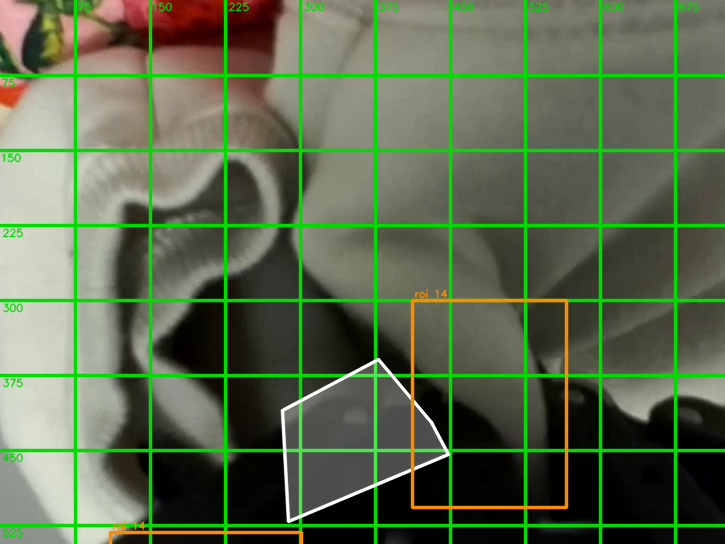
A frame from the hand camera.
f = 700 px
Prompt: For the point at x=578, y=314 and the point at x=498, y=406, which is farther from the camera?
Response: The point at x=578, y=314.

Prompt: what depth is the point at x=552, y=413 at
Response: 12.5 centimetres.

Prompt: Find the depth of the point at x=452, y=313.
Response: 12.9 centimetres.

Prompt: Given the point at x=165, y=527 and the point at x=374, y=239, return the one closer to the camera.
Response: The point at x=165, y=527.

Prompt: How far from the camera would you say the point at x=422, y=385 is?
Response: 14.8 centimetres.

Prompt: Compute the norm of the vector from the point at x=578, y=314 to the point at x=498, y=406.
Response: 4.7 centimetres.

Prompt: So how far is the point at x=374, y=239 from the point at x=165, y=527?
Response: 6.4 centimetres.

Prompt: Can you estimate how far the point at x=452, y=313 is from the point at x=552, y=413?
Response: 2.5 centimetres.

